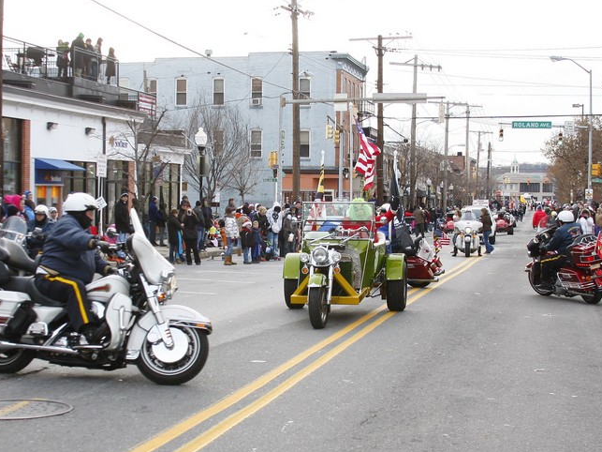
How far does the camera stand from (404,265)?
49.8 ft

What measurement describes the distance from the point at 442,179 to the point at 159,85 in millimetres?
27858

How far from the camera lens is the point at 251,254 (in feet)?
92.1

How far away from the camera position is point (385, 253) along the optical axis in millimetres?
15620

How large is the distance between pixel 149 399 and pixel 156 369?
1.82ft

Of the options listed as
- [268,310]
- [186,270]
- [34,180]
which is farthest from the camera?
[34,180]

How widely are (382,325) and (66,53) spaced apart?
22.3 meters

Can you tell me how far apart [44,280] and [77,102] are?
77.3 ft

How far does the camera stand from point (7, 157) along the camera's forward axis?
1086 inches

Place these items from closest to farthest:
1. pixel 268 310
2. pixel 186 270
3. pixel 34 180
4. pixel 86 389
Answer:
pixel 86 389 < pixel 268 310 < pixel 186 270 < pixel 34 180

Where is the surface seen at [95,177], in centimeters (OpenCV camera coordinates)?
(-756, -178, 3316)

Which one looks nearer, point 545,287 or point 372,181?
point 545,287

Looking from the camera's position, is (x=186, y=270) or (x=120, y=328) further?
(x=186, y=270)

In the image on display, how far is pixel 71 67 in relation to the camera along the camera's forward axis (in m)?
32.2

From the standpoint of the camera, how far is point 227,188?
185 feet

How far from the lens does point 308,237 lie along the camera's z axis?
15.1 metres

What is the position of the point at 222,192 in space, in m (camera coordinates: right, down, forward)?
(-5.08, -2.14, 58.40)

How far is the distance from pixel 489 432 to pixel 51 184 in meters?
25.0

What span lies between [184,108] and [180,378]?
51.9 m

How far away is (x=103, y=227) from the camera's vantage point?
1270 inches

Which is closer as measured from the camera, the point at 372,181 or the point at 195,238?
the point at 195,238

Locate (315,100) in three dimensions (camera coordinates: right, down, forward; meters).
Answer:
(0.48, -4.32, 31.52)

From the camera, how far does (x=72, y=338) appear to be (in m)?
8.42
